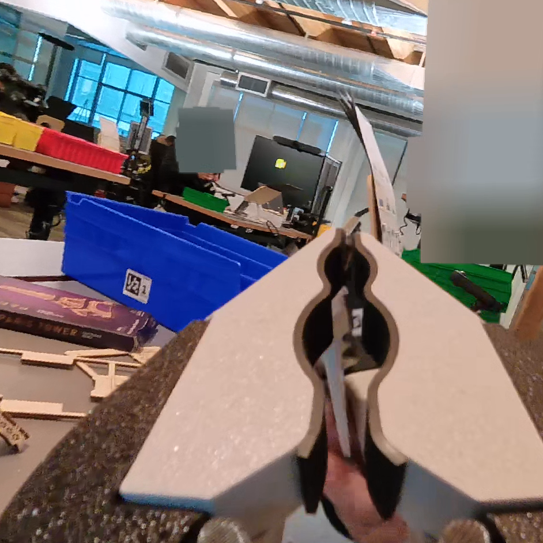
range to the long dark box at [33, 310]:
441 millimetres.
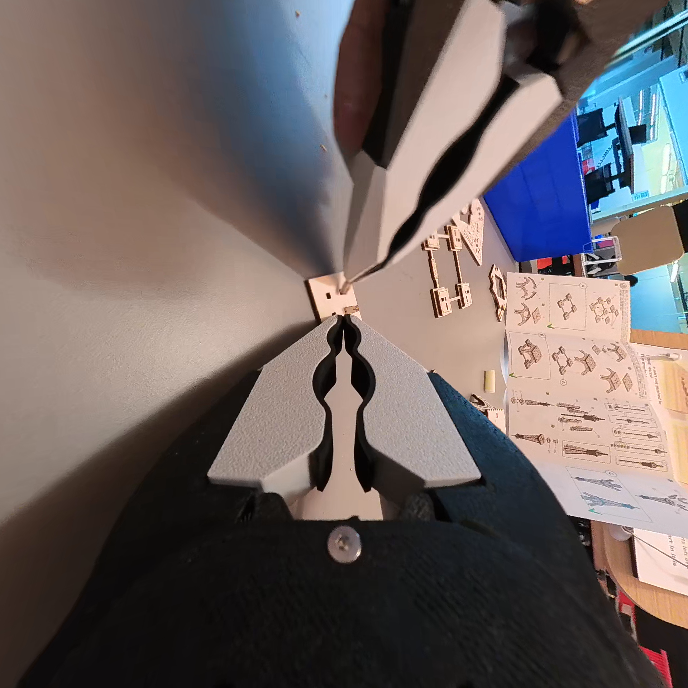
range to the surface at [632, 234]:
1548 millimetres.
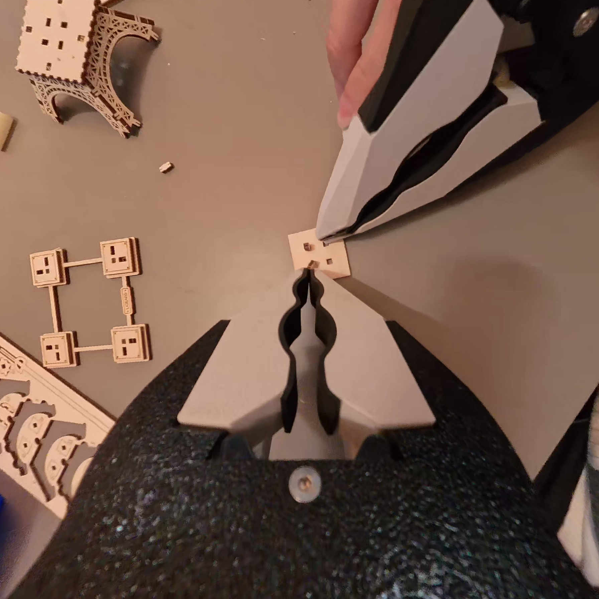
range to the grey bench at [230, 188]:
172 millimetres.
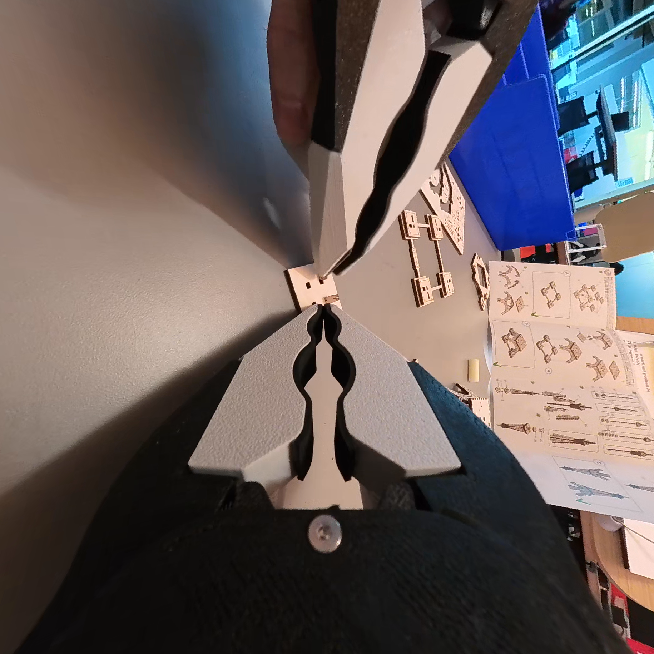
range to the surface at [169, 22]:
118 millimetres.
